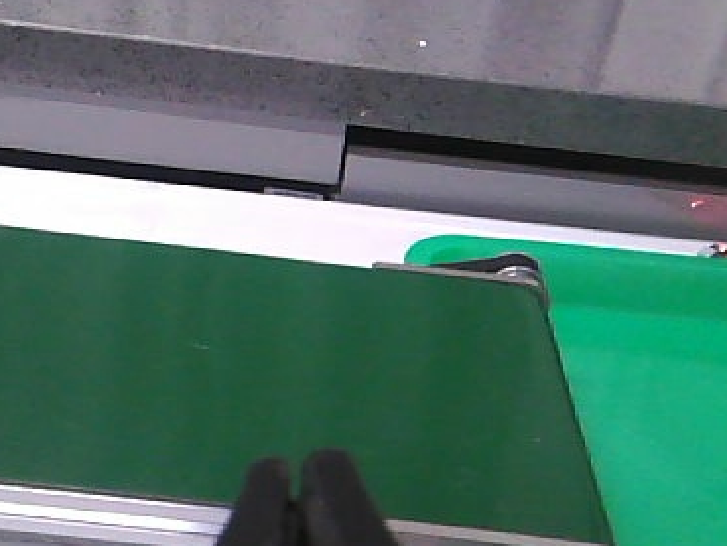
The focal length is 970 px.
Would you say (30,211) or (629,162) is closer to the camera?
(30,211)

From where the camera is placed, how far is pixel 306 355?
0.38 metres

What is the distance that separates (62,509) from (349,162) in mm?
353

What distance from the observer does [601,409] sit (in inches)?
19.13

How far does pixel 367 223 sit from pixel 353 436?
0.915 feet

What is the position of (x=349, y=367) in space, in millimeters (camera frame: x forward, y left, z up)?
(374, 5, -36)

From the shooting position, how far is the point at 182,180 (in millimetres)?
616

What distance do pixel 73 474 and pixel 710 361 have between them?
35.9 cm

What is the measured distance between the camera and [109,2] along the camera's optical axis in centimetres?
60.0

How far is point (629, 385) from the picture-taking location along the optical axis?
0.51 m

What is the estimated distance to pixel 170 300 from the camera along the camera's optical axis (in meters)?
0.39

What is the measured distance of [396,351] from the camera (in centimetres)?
38.7

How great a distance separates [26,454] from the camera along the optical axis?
31.0cm

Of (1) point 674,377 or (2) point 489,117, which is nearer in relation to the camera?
(1) point 674,377

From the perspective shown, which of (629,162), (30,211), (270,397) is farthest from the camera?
(629,162)

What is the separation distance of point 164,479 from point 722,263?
1.202 feet

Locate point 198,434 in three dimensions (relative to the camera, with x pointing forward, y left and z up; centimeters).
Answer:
(33.0, 5.7, -5.5)

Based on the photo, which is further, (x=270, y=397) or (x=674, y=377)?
(x=674, y=377)

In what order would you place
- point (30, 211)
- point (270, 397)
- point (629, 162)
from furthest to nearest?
point (629, 162)
point (30, 211)
point (270, 397)

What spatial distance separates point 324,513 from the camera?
95 mm

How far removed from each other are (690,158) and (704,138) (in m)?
0.01

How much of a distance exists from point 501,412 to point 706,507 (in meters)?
0.13

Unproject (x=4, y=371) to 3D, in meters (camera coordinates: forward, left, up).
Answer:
(0.341, 0.129, -0.035)
